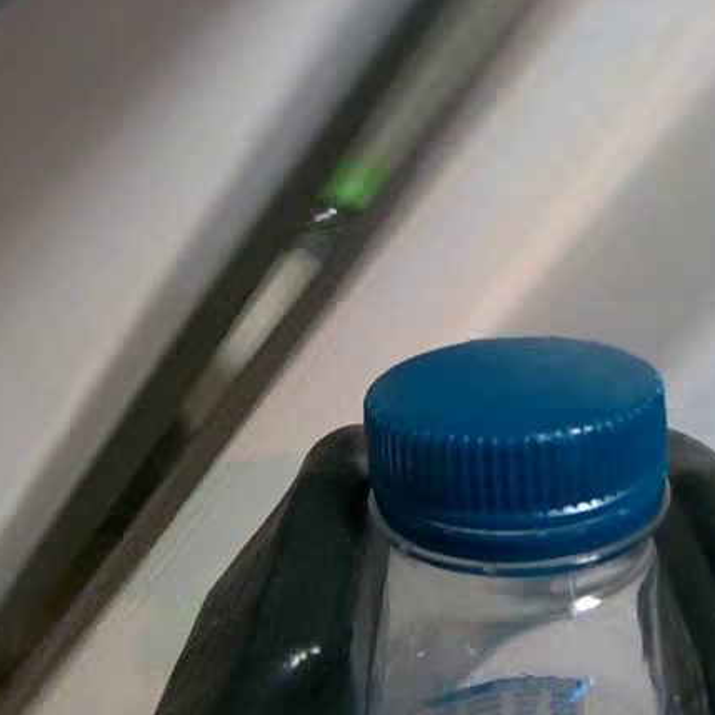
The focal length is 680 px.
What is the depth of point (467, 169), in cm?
16.0
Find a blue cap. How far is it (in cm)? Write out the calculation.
Pixel: (514, 429)
Opposite edges: (368, 458), (668, 440)
Apparent span = √((668 - 368)² + (458 - 440)²) = 301 px
Physical span ≈ 2.9 cm
Distance from the camera = focal length × physical span / apparent span = 680 × 2.9 / 301 = 6.6 cm
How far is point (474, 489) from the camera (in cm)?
6.0
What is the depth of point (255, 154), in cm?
17.9
